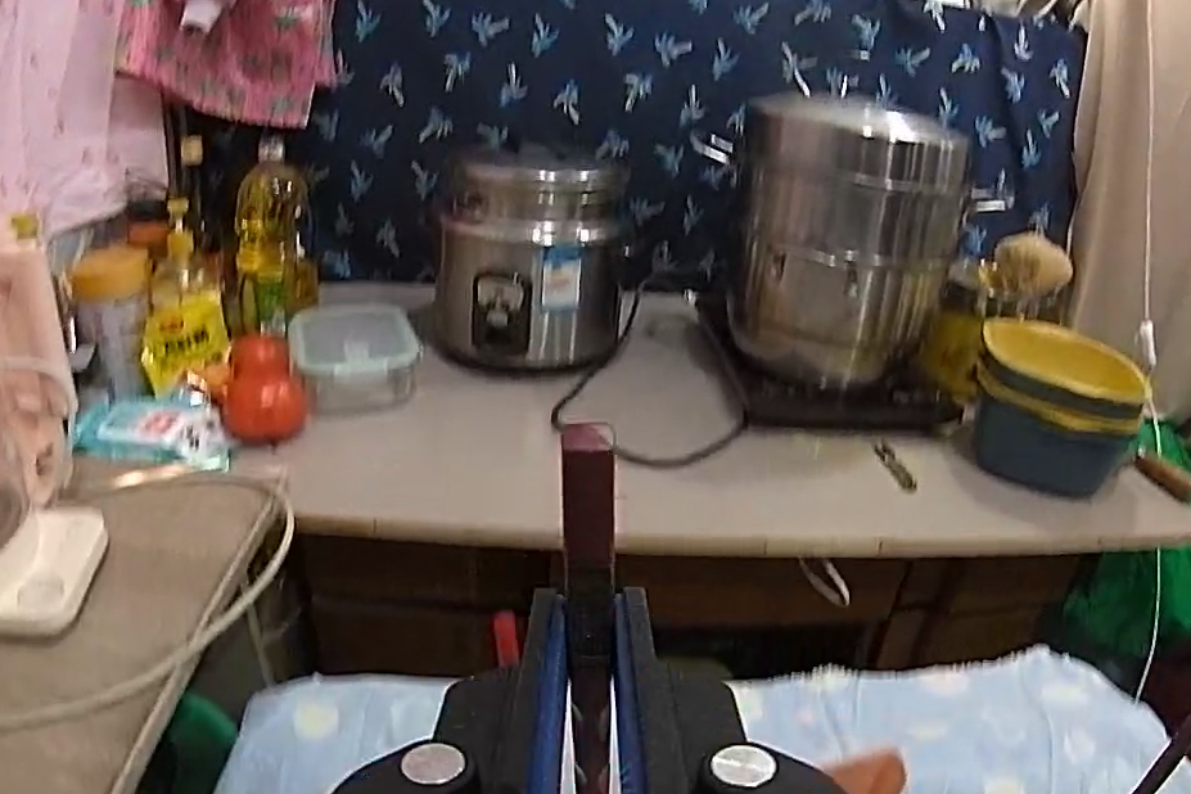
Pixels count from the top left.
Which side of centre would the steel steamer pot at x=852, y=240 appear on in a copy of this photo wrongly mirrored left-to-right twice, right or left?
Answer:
right
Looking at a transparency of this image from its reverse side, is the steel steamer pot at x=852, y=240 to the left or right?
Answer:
left
